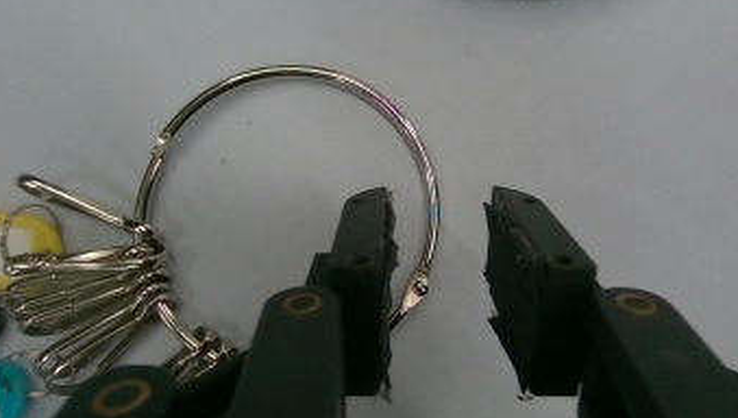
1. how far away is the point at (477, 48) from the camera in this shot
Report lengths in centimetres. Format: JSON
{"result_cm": 14.4}
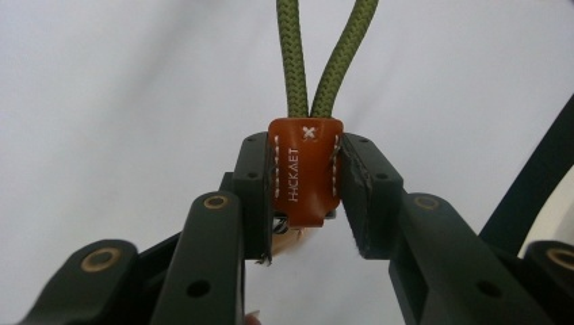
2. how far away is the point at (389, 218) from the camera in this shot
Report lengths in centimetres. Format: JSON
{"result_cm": 7.8}
